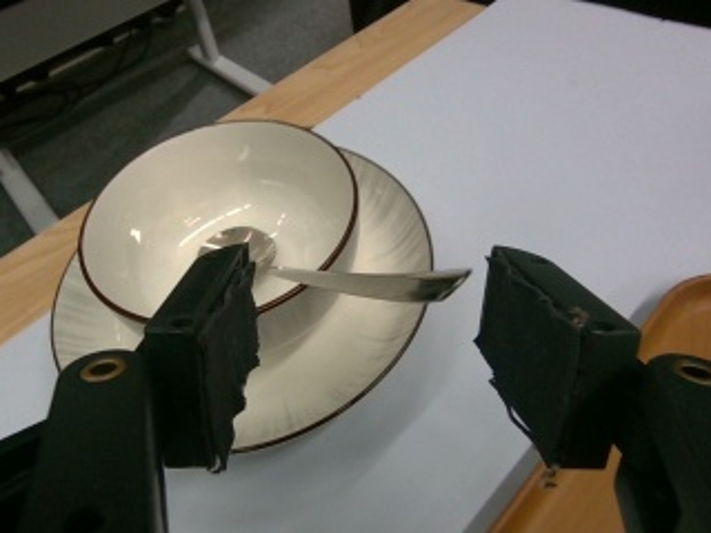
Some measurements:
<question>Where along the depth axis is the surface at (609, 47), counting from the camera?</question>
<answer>roughly 361 millimetres</answer>
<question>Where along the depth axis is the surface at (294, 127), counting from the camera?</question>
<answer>roughly 218 millimetres</answer>
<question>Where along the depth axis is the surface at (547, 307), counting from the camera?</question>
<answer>roughly 81 millimetres</answer>
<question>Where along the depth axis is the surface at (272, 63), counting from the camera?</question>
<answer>roughly 1658 millimetres</answer>
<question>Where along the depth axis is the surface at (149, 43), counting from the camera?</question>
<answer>roughly 1850 millimetres</answer>
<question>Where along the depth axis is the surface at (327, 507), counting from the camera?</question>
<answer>roughly 187 millimetres</answer>
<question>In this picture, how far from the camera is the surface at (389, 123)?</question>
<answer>roughly 334 millimetres</answer>
